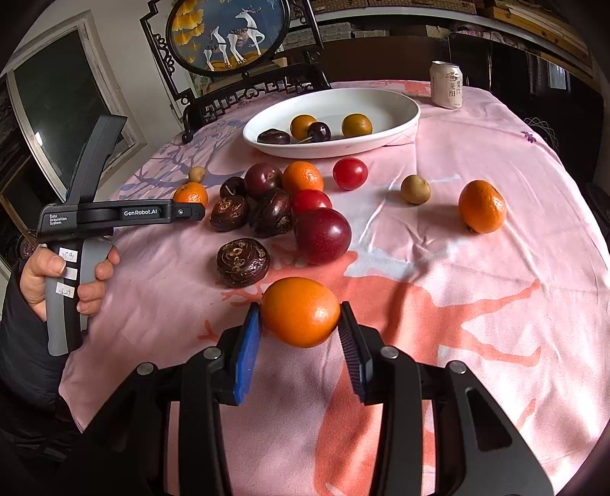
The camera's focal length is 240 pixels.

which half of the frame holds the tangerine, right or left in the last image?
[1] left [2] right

2

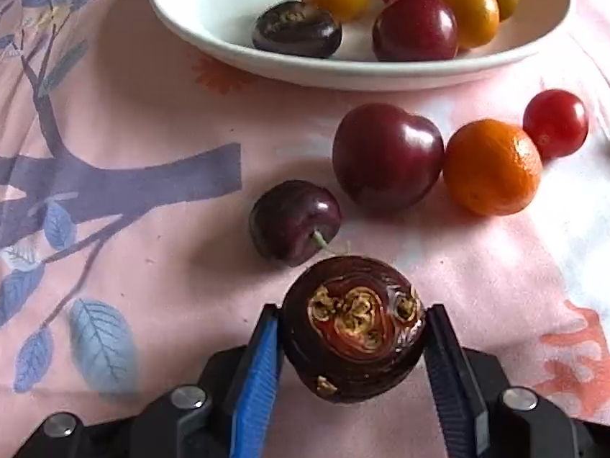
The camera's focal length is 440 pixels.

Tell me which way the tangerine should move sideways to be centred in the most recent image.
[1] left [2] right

1

